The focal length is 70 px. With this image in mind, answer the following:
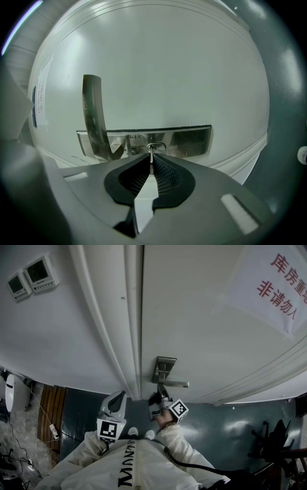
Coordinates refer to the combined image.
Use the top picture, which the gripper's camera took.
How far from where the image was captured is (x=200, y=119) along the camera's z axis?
13.6 centimetres

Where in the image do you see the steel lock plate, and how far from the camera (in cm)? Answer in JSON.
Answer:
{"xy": [187, 139], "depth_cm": 14.3}

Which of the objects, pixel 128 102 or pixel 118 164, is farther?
pixel 128 102

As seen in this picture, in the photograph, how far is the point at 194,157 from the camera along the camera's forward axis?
157mm

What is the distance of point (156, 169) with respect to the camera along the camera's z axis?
0.094m

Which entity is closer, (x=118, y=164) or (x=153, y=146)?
(x=118, y=164)

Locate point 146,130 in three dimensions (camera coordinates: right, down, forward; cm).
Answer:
(-1.3, 1.9, 13.9)

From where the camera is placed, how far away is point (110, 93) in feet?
0.375

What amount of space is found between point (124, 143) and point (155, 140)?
2.46 inches

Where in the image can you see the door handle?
(94,115)

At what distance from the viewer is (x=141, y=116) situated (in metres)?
0.127

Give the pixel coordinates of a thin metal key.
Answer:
(152,153)

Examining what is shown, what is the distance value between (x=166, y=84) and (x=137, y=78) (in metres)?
0.051

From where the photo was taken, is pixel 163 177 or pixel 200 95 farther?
pixel 200 95

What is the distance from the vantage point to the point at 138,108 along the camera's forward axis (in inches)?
4.84

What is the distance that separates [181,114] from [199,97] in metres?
0.054

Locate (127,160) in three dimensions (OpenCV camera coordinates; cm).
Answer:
(-3.1, 4.9, 7.9)

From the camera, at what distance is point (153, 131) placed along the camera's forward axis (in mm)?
138

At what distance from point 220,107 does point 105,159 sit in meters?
0.260

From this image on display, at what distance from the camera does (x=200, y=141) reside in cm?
14.6
